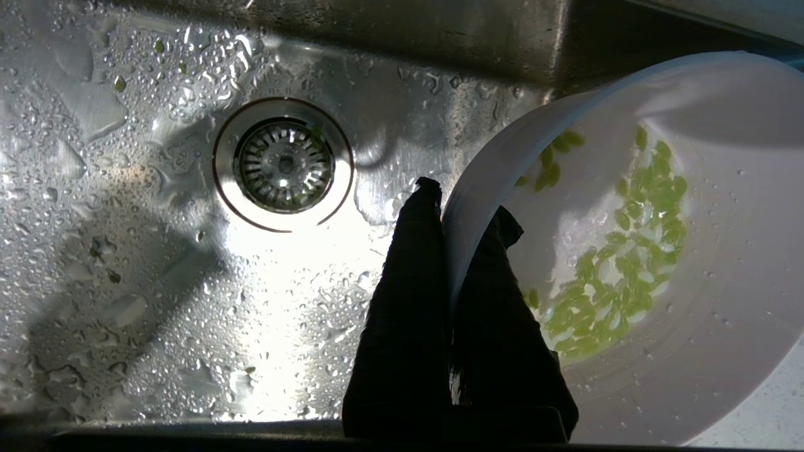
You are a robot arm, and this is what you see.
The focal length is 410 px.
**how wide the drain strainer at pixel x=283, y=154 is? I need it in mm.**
Somewhere near 116 mm.

